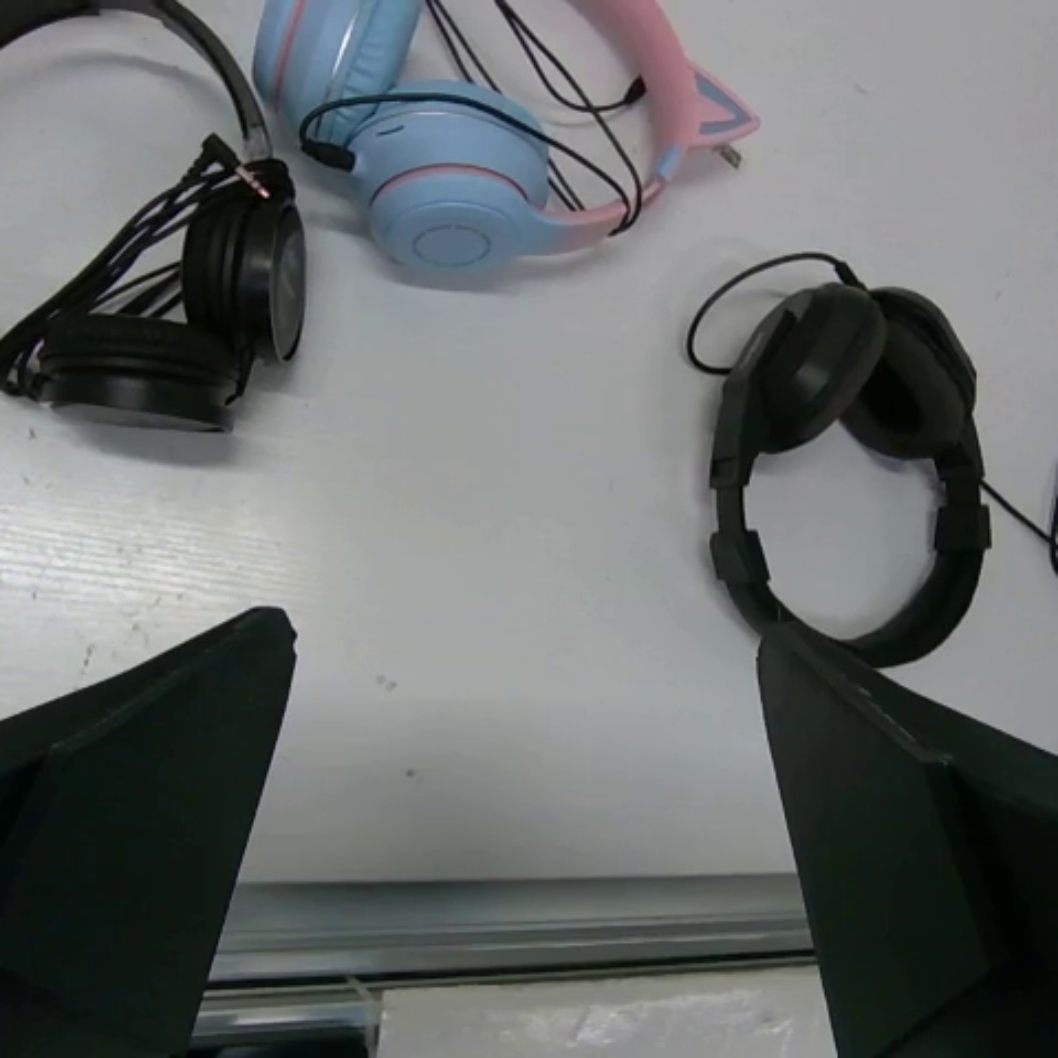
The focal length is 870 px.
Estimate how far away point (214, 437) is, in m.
0.364
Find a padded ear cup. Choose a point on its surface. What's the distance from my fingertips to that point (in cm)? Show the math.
Where the fingertips would meet: at (520, 633), depth ≈ 14.9 cm
Padded ear cup: at (911, 408), depth ≈ 44.2 cm
Forward = object depth - fingertip depth = 44.2 - 14.9 = 29.3 cm
Right of the fingertips ≈ 18.8 cm
Down from the fingertips ≈ -8.2 cm
Total distance = √(forward² + right² + down²) = √(29.3² + 18.8² + (-8.2)²) = 35.8 cm
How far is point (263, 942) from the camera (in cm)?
35.5
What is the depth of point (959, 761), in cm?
8.3
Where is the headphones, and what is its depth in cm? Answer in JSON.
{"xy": [137, 369], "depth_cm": 29.5}
